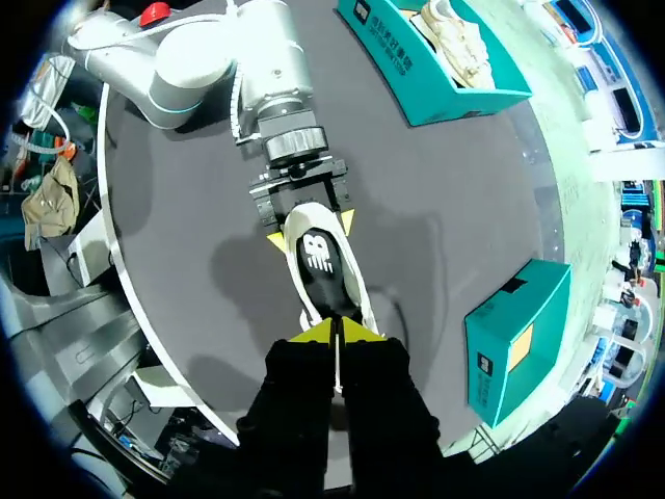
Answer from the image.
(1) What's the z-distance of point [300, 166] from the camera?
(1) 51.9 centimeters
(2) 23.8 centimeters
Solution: 2
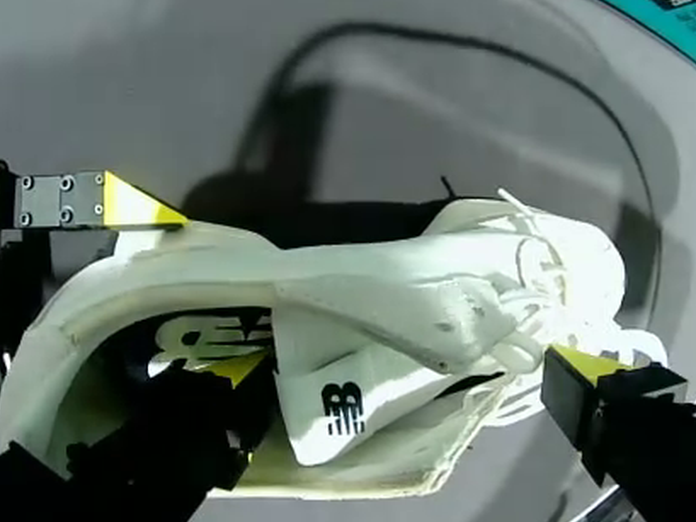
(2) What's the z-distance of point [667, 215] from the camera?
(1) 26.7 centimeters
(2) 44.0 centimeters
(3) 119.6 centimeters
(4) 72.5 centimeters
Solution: 1
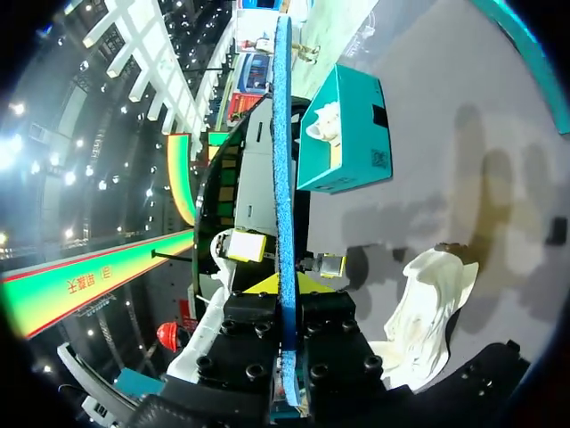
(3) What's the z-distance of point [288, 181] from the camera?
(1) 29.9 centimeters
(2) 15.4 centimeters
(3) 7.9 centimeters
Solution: 3
